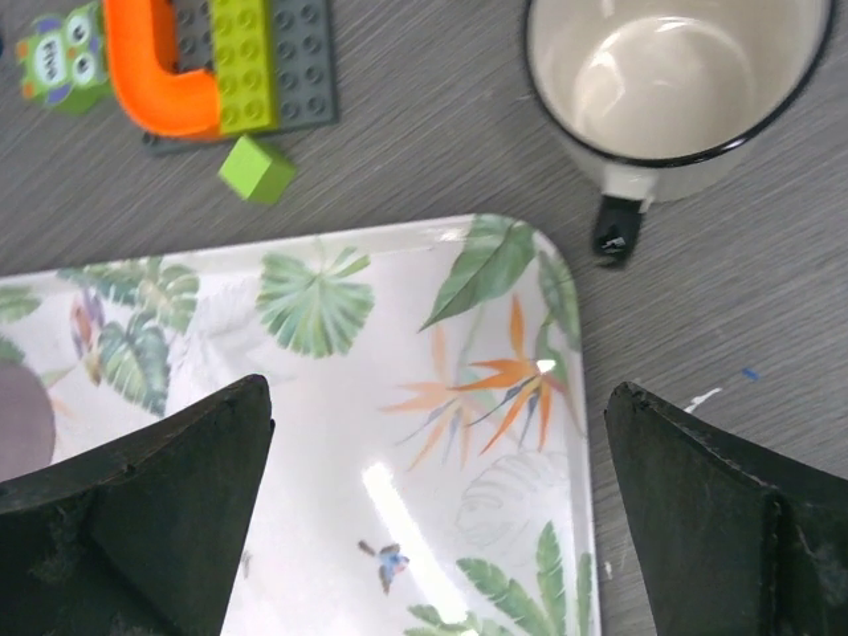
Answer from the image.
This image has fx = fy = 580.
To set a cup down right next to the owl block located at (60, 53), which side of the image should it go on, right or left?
left

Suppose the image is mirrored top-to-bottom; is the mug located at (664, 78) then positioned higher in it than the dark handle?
no

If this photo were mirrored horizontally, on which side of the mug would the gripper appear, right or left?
right

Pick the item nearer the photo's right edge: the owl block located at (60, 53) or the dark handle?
the dark handle

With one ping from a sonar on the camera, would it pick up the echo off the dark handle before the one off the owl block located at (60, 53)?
yes

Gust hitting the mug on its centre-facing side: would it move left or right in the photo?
right

